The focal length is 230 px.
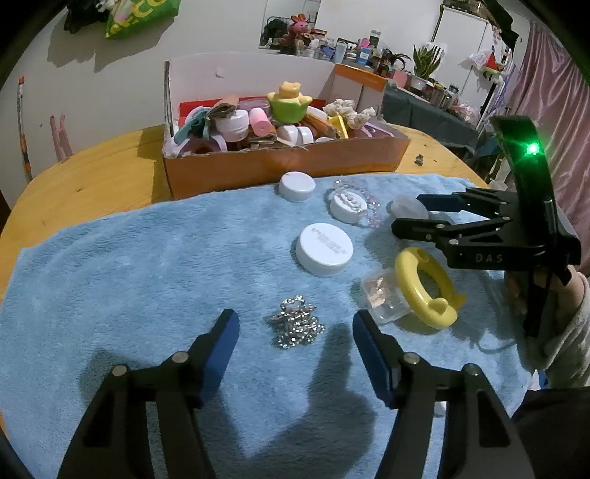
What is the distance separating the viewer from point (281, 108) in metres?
0.195

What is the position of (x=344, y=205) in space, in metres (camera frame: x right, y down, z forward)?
(0.041, -0.041, 0.179)

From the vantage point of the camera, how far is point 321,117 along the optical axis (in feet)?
0.793

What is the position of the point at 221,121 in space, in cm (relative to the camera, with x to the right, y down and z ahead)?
(-6.5, -11.8, 16.5)

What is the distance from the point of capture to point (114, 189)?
174 millimetres

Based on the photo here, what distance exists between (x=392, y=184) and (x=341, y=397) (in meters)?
0.232

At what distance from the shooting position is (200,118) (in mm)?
176

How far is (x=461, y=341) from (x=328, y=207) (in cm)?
16.0

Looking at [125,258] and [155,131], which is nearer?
[125,258]

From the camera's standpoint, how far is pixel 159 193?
0.586 ft

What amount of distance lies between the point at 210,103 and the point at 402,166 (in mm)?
308

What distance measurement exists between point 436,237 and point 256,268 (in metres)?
0.133

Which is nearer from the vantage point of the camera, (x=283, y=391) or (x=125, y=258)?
(x=283, y=391)

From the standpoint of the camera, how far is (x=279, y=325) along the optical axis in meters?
0.124

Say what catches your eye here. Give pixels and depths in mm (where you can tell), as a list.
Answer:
- blue towel [129,265]: 126 mm
- small clear box [382,295]
- big lid [323,249]: 147 mm
- silver chain [296,326]
- yellow ring [424,287]

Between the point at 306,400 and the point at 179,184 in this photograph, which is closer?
the point at 306,400

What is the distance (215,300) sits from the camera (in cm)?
12.6

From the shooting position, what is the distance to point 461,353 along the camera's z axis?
4.92 inches
